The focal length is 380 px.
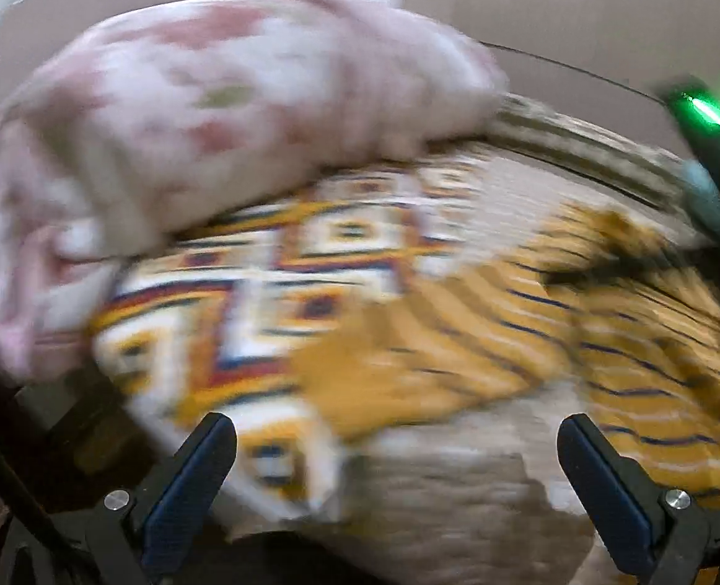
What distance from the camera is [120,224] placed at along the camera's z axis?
27.1 cm

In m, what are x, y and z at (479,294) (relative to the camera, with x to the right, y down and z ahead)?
(0.094, 0.001, 0.291)

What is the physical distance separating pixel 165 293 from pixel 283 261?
108mm

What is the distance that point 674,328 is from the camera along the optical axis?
279mm

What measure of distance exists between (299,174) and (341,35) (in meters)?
0.179

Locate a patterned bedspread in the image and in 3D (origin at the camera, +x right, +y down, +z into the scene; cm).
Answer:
[277,286], at (-6.4, -0.5, 29.3)

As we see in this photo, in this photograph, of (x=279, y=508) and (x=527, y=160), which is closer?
(x=279, y=508)

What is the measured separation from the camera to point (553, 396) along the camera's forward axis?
0.216 m

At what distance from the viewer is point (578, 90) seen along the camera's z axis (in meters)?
1.682

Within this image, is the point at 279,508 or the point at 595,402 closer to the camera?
the point at 279,508

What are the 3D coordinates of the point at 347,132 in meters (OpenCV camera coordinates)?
(-0.019, -0.205, 0.459)

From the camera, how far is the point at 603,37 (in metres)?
1.424

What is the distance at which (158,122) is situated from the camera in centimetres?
26.8

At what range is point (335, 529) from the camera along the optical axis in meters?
0.162

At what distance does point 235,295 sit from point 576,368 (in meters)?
0.257

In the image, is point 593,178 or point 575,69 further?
point 575,69

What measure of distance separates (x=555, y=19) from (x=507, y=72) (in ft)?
1.515

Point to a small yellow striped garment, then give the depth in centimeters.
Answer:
(618, 336), 25.1 centimeters

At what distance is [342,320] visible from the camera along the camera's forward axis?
0.271 meters
